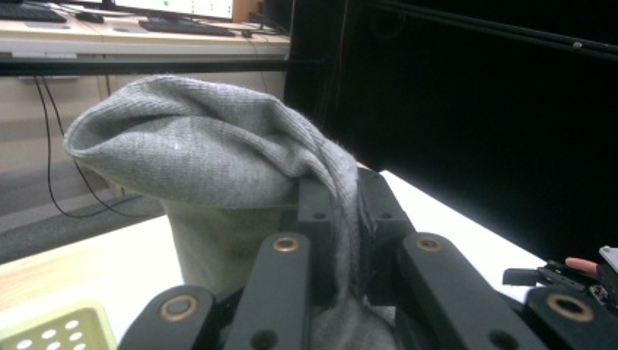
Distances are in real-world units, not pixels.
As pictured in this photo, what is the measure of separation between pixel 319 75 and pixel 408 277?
61.82 inches

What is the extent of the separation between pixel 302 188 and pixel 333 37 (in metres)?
1.525

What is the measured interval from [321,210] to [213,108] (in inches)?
1.91

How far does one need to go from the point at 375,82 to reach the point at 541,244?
922 mm

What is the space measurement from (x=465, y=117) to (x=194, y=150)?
4.280 ft

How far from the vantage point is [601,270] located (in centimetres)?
36.4

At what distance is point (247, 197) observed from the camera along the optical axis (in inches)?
4.04

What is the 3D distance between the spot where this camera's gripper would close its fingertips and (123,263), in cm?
42.6

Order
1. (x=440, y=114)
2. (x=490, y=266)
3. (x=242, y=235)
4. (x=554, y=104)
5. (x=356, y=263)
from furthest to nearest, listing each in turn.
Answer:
(x=440, y=114)
(x=554, y=104)
(x=490, y=266)
(x=242, y=235)
(x=356, y=263)

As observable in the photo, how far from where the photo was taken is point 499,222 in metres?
1.202

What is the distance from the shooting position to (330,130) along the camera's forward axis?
5.485ft

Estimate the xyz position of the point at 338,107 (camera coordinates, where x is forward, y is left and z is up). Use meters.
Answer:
(1.650, -0.153, 0.354)

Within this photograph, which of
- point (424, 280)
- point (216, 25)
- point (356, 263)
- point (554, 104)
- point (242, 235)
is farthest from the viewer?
point (216, 25)

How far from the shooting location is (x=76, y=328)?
0.882 ft

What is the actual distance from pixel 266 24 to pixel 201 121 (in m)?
2.217

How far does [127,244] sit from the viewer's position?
458 millimetres

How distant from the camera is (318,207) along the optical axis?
8.5cm

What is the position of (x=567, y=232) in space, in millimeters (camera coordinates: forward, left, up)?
(1051, -866, -193)

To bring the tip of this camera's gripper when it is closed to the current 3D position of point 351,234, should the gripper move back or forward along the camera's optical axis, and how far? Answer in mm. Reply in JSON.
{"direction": "back", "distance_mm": 21}

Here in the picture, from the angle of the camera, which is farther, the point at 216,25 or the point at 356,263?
the point at 216,25

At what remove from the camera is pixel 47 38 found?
1040mm

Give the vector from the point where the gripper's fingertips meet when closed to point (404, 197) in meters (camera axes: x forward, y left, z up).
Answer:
(0.565, -0.194, -0.041)

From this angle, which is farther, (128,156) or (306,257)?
(128,156)

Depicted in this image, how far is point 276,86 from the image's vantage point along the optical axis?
5.981 feet

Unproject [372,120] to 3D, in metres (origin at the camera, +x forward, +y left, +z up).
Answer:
(1.516, -0.301, 0.263)

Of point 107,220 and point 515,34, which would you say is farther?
point 107,220

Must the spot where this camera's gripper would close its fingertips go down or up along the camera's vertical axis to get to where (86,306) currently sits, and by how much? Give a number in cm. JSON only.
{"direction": "down", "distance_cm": 10.4}
